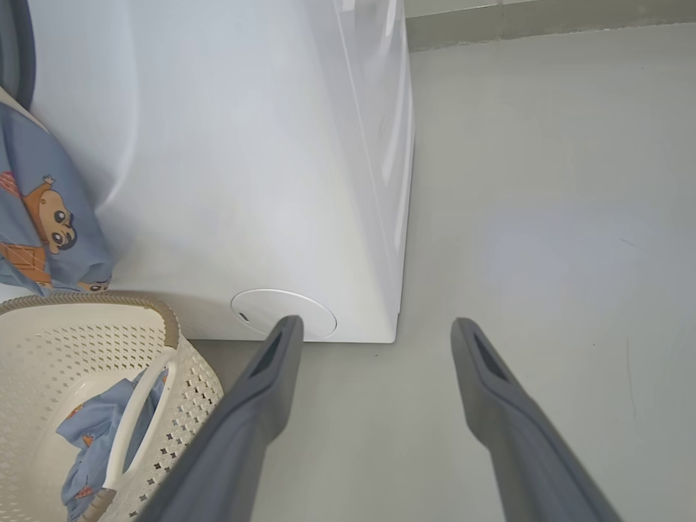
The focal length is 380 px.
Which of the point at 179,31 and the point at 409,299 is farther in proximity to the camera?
the point at 409,299

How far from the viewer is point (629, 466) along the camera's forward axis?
0.974 feet

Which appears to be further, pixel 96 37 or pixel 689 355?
pixel 689 355

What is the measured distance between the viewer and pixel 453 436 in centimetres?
34.7

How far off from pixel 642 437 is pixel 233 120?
40.7cm

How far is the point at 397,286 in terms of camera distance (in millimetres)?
397

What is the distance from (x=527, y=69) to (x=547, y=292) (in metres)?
0.49

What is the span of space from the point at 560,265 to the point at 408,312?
18.8 cm

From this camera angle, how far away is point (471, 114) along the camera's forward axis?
2.092ft

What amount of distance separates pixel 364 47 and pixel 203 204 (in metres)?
0.15

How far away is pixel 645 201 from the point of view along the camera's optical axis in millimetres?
452

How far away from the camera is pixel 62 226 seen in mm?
258

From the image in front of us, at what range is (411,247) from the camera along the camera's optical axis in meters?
0.50

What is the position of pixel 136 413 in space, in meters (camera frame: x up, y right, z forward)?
(-0.108, -0.149, 0.267)

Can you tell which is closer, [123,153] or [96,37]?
[96,37]

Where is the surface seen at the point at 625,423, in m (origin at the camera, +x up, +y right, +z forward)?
(-0.146, 0.250, 0.317)

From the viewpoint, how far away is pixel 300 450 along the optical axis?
1.229 feet

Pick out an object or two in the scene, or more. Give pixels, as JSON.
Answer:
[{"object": "round filter cap", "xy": [283, 312]}]
